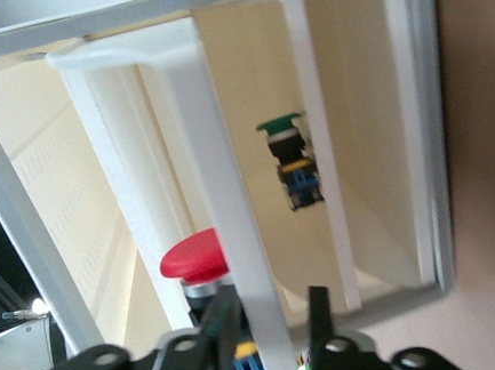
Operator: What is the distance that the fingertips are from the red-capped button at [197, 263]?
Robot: ~37 millimeters.
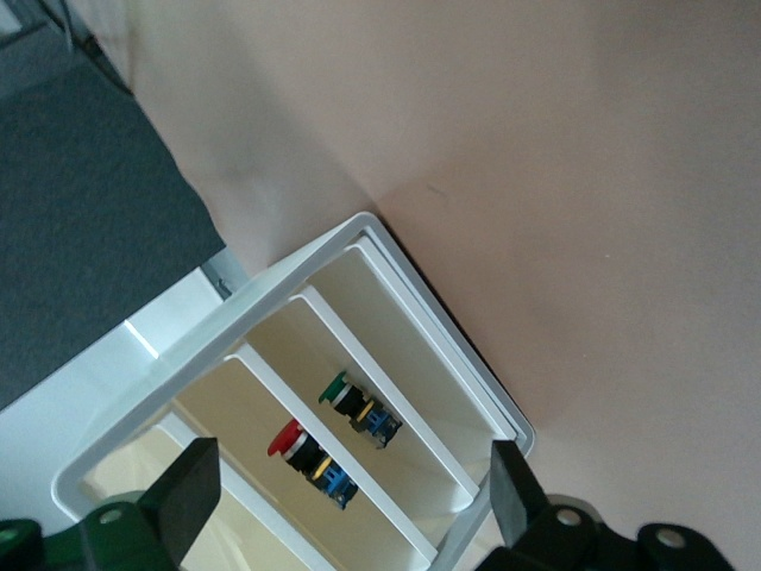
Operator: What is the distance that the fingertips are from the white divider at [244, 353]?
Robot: ~188 millimeters.
